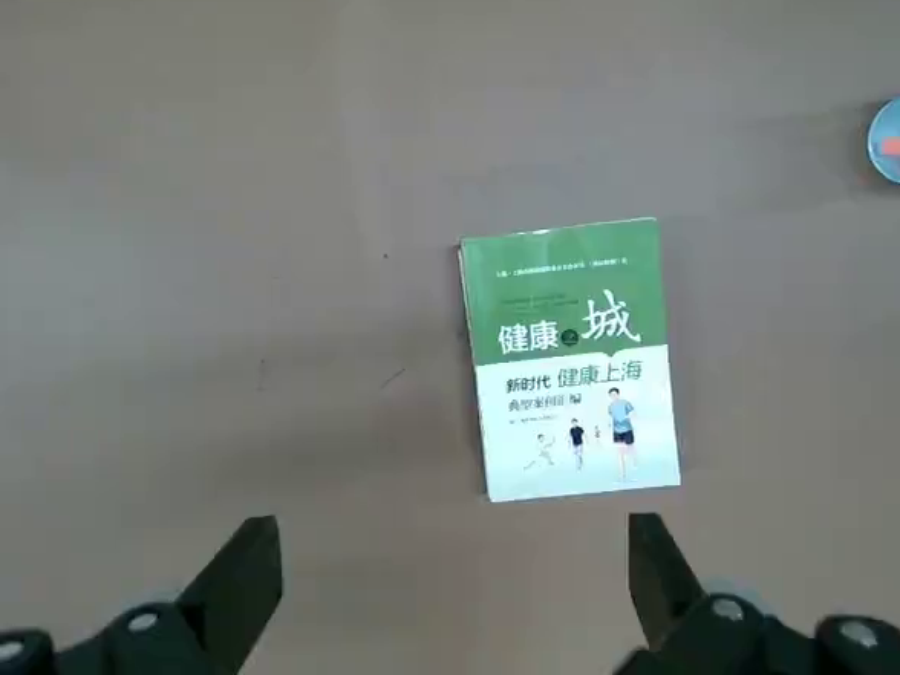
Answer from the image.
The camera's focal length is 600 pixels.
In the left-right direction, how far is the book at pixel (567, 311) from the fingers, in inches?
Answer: Right: 2.9 in
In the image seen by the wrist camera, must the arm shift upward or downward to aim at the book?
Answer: Up
